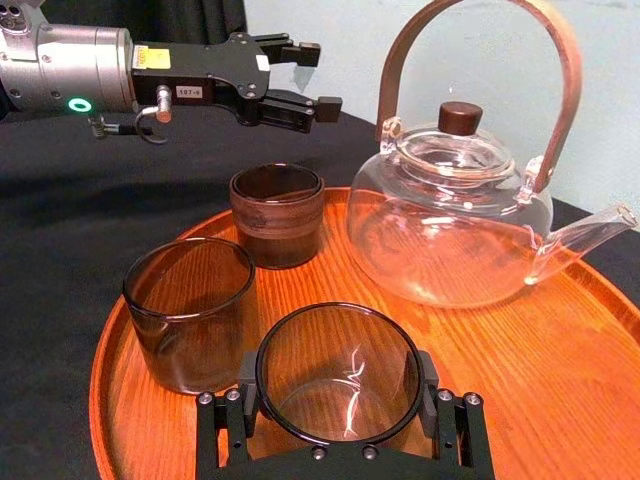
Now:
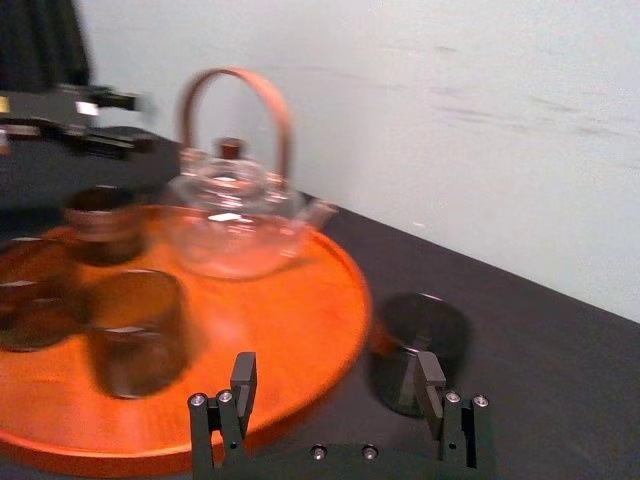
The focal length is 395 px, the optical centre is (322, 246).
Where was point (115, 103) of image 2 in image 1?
[291, 57]
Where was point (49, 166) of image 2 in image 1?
[207, 134]
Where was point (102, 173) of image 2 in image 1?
[259, 143]
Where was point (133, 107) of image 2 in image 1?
[311, 62]
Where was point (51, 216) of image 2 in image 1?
[210, 194]
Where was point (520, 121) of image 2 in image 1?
out of view
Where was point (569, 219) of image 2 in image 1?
out of view
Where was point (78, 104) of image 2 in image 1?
[252, 58]
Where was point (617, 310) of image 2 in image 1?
out of view
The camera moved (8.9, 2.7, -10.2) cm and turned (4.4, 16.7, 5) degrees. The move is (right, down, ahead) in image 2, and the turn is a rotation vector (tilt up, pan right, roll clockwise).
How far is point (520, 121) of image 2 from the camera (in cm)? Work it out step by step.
In image 1: out of view, so can't triangulate
Depth ~ 40.7 cm
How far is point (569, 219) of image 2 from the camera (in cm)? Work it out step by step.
In image 1: out of view, so can't triangulate
Depth ~ 40.6 cm
